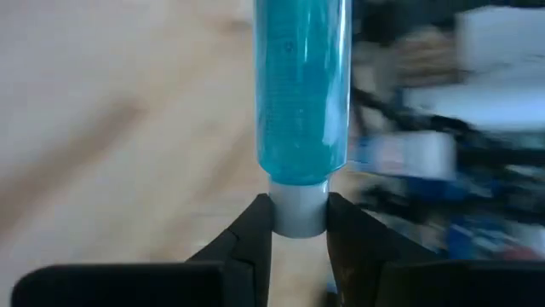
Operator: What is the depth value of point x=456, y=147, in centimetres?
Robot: 67
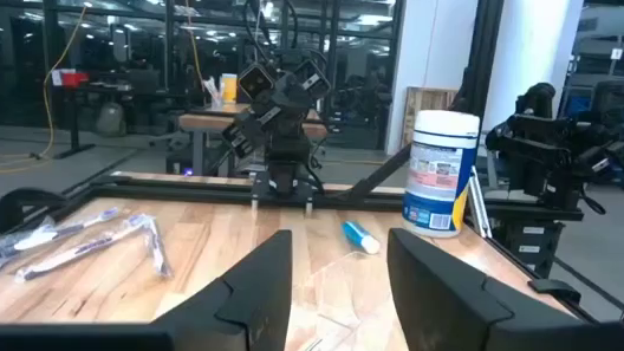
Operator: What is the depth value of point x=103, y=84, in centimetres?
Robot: 418
